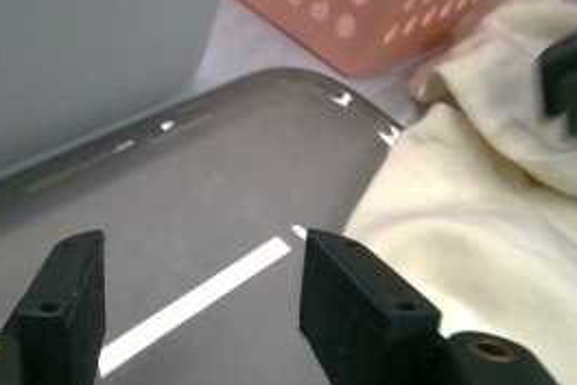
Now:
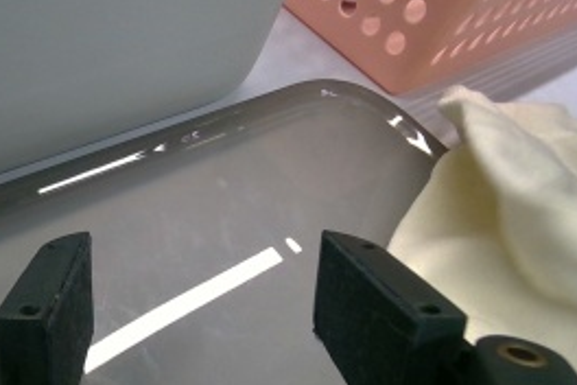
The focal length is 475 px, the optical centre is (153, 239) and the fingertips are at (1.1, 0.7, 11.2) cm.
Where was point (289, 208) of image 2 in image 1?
[258, 200]
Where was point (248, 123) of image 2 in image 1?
[209, 114]
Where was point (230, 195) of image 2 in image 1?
[199, 188]
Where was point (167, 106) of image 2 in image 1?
[135, 100]
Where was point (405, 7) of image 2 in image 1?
out of view
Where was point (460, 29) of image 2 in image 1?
[408, 6]
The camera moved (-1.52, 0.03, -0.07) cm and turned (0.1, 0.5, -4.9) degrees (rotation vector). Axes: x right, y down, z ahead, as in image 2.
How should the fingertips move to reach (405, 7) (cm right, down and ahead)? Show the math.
Match in image 1: out of view, so can't triangulate
Depth by eye: about 19.8 cm
Right of the camera: about 10.6 cm
Down from the camera: about -9.8 cm
From the fingertips = (right, down, depth) - fingertips = (10.6, -9.8, 19.8) - (1.1, 0.7, 11.2) = (9.5, -10.5, 8.6) cm
Between the fingers? no
